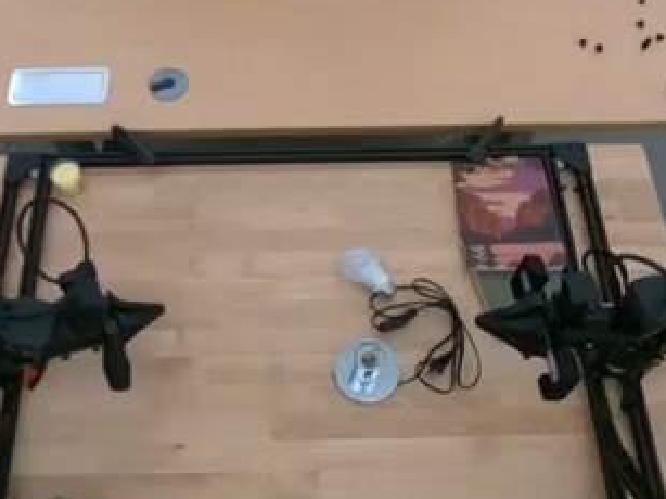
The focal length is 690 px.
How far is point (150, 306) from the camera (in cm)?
94.9
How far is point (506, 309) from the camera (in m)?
0.85
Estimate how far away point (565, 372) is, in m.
0.77
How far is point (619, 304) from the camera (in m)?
0.82
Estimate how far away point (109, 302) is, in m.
0.94
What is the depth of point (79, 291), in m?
0.86
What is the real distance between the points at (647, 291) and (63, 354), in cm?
71.1
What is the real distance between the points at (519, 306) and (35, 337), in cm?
57.8
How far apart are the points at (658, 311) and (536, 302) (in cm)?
13.2
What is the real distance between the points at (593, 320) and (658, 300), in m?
0.07
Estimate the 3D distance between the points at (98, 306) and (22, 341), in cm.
10.3
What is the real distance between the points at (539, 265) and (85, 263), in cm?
60.3
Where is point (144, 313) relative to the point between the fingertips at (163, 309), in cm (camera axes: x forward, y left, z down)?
-2.3, 2.2, 0.4
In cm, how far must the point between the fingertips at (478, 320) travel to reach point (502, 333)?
3.2
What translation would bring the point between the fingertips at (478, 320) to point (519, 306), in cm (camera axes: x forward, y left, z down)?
0.3, -5.2, -1.6
